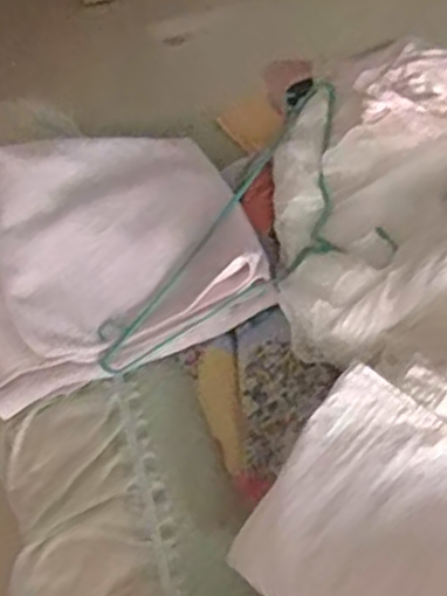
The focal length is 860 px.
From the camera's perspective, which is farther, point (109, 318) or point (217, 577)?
point (109, 318)

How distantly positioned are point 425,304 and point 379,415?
12.4cm

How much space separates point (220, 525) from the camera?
804mm

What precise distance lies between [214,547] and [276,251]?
32.3 cm

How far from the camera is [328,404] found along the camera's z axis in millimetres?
766

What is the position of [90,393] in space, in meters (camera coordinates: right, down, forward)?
(-0.136, 0.097, 0.868)

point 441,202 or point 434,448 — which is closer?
point 434,448

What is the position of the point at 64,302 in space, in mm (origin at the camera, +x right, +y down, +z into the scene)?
(-168, 4, 897)

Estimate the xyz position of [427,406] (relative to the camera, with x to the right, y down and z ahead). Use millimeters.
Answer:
(175, 93, 749)

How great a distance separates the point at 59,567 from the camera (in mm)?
779

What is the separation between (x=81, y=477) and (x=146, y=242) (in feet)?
0.925

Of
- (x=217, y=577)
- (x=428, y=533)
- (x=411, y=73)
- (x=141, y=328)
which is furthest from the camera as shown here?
(x=411, y=73)

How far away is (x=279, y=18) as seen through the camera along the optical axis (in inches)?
87.64

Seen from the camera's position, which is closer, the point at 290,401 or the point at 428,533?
the point at 428,533

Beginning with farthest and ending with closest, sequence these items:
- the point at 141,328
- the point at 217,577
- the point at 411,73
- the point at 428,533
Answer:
the point at 411,73 > the point at 141,328 > the point at 217,577 > the point at 428,533

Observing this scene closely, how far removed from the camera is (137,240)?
95.8 cm

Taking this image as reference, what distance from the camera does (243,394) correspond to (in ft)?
2.798

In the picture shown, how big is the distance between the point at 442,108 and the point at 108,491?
56.3 cm

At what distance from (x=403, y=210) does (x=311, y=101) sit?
204 mm

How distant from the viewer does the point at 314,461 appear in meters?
0.753

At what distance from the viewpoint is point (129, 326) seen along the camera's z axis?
0.894m

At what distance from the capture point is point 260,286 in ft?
2.930

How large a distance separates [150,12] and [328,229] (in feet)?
4.566
